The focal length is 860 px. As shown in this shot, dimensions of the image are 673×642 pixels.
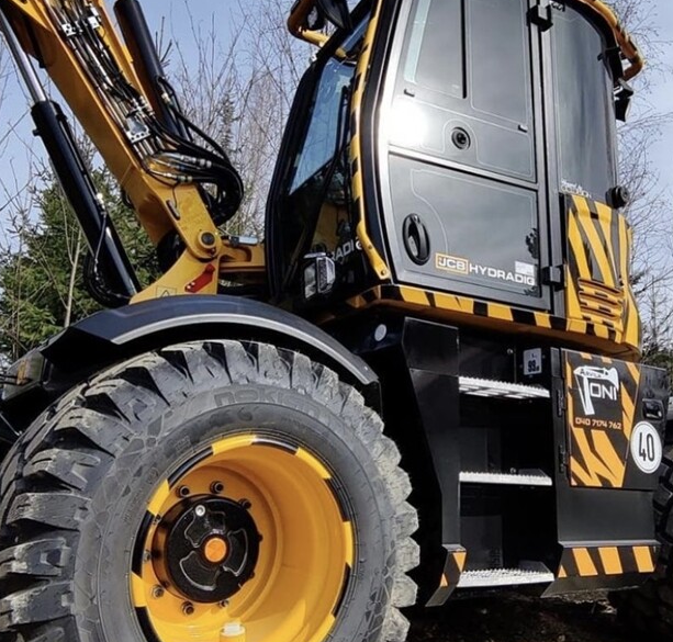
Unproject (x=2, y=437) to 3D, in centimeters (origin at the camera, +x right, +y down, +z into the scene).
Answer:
(-114, 40, 299)

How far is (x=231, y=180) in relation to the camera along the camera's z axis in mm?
4482

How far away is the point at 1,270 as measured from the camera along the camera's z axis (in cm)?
1236

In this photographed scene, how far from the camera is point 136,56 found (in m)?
4.58

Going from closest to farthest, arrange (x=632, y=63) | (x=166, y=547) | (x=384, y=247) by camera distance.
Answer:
(x=166, y=547)
(x=384, y=247)
(x=632, y=63)

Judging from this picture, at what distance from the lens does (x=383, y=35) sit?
12.9ft

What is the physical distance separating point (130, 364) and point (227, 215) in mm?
1979

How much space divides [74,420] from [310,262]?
5.28ft

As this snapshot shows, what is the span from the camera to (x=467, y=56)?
4116 mm

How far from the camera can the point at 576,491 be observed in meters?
3.97

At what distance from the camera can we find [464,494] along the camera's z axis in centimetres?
383

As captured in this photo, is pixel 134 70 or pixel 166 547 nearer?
pixel 166 547

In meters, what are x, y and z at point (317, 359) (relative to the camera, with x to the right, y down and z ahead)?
(-0.07, 0.14, 3.24)

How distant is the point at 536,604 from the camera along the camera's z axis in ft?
18.6

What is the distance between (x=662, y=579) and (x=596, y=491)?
2.73 feet

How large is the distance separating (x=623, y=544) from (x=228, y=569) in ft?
6.93

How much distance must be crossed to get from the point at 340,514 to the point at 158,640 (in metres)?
0.72

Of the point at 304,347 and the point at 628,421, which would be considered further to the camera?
the point at 628,421

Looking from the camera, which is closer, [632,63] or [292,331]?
[292,331]

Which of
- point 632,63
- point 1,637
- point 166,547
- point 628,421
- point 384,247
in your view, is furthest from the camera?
point 632,63

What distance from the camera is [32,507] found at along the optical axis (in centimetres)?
240

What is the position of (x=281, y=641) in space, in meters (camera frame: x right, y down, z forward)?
(-0.18, 1.06, 2.86)

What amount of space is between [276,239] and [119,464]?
2.14 metres
